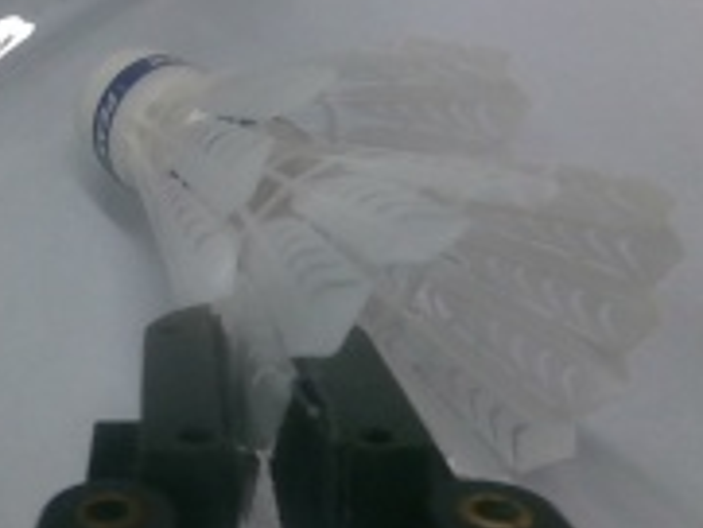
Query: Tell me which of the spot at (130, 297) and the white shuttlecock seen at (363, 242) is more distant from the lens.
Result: That would be the spot at (130, 297).
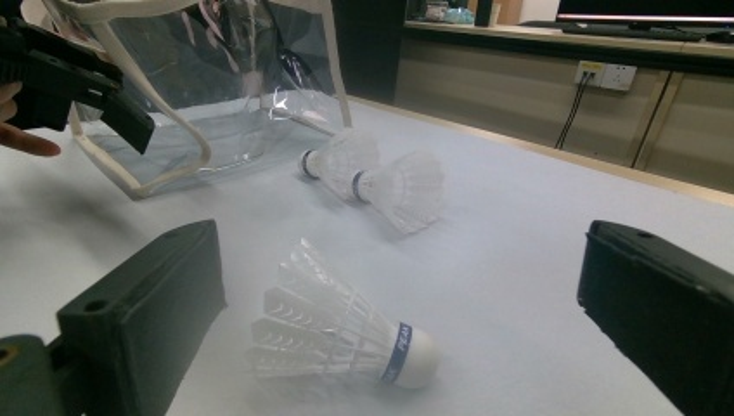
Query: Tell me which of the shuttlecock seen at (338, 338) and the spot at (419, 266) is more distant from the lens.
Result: That would be the spot at (419, 266).
